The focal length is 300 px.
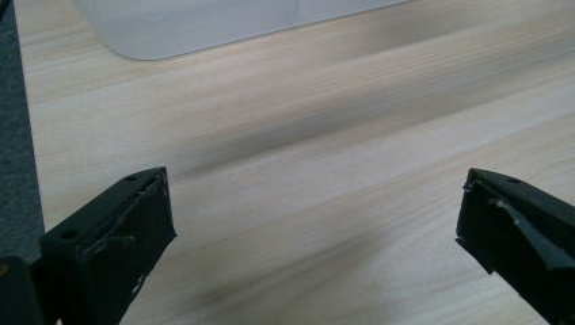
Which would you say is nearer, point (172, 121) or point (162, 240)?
point (162, 240)

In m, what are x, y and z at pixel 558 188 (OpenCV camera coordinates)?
(0.129, 0.012, 0.139)

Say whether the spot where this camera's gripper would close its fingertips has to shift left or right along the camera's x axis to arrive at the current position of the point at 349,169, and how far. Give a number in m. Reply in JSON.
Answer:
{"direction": "right", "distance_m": 0.018}

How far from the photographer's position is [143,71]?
0.455 feet

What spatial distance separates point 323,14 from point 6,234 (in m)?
0.92

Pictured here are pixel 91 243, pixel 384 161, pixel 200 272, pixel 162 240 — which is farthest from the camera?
pixel 384 161

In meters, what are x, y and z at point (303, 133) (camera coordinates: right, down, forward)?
(0.007, -0.014, 0.136)

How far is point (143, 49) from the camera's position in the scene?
0.14 metres

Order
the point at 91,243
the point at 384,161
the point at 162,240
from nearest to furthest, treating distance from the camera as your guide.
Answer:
the point at 91,243 → the point at 162,240 → the point at 384,161

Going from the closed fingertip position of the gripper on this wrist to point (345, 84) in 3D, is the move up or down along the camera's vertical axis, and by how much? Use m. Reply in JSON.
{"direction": "up", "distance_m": 0.046}

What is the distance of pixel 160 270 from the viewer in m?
0.11

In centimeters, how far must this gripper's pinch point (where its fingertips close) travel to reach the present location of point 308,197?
1.6

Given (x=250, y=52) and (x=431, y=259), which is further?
(x=250, y=52)

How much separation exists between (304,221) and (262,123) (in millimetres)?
48

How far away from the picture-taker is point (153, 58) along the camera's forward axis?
14.1 centimetres

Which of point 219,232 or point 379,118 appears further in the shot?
point 379,118

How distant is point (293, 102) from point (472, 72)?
9.8 centimetres

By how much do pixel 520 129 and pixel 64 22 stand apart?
232 millimetres

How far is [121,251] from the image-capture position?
0.07m

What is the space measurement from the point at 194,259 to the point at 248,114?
67 millimetres

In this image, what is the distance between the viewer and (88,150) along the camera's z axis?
0.13 meters

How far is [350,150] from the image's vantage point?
0.445 ft

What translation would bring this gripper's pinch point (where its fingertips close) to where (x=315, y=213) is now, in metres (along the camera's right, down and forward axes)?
(0.002, 0.014, 0.012)

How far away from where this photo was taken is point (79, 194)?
0.12 m

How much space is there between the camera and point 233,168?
129 millimetres

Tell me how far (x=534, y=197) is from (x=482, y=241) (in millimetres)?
18

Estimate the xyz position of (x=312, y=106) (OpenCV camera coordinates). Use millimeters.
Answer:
(12, -27, 141)
